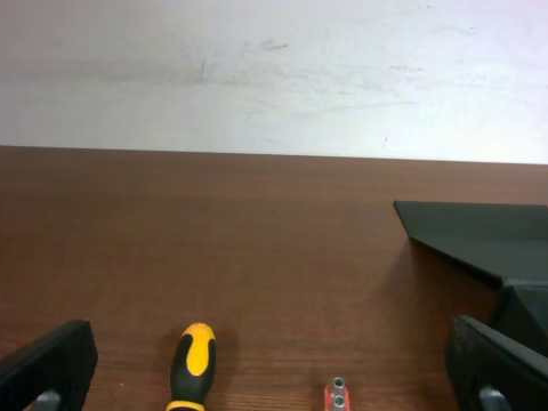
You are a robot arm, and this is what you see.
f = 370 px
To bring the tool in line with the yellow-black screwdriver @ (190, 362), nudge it left.
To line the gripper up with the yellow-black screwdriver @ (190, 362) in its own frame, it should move 0.055 m left and 0.129 m down.
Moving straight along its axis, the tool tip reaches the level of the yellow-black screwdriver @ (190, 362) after 0.104 m.
